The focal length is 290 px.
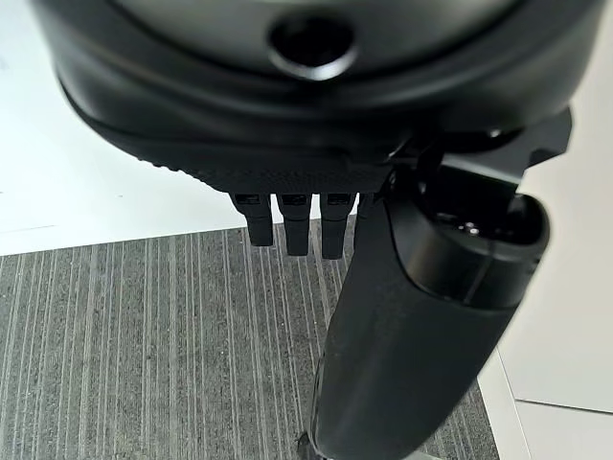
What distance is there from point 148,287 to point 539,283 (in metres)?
0.652

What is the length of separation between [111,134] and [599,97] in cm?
39.4

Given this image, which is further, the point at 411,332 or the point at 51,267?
the point at 51,267

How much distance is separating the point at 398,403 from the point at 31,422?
0.729m

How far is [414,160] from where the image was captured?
60mm

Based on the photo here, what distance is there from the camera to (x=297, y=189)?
0.273 ft

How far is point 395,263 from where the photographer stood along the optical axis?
0.060 meters

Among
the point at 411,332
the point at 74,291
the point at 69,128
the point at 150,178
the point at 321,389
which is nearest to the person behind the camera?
the point at 411,332

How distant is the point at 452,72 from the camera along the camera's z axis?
4.6cm

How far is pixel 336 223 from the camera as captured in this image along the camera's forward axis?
143 millimetres

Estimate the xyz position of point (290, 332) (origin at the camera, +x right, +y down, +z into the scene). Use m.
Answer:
(-0.056, 0.176, 0.561)

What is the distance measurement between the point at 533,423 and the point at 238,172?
1.797ft

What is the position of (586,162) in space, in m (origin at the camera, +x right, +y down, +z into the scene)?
(0.274, -0.081, 0.293)

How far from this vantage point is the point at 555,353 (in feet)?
1.186

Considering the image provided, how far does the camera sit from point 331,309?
1.902 ft

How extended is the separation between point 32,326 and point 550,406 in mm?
864

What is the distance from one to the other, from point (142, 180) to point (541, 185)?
0.546 m

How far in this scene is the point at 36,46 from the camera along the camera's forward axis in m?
0.247

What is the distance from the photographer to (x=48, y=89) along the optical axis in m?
0.286

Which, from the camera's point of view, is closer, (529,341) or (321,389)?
(321,389)

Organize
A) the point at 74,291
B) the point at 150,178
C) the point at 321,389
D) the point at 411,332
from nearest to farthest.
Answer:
the point at 411,332 < the point at 321,389 < the point at 150,178 < the point at 74,291

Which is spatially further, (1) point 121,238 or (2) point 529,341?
(1) point 121,238

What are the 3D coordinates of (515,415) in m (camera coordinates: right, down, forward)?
(0.304, 0.269, 0.444)
